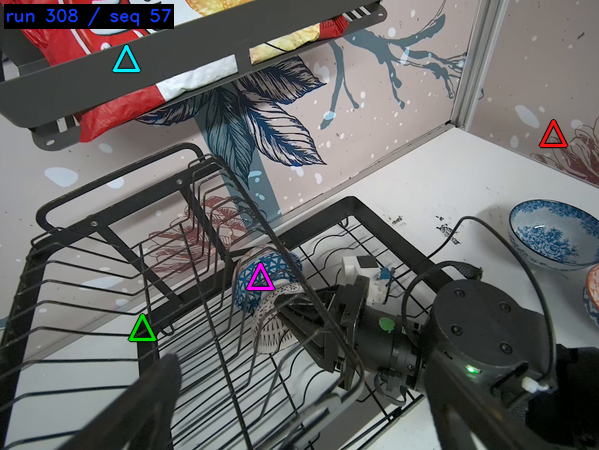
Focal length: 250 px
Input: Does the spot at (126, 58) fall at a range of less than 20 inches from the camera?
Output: yep
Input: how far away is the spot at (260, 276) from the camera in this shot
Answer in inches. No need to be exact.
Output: 14 inches from the camera.
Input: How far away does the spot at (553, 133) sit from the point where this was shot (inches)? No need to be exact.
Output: Its depth is about 22 inches.
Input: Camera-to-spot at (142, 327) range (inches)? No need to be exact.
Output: That's 15 inches.
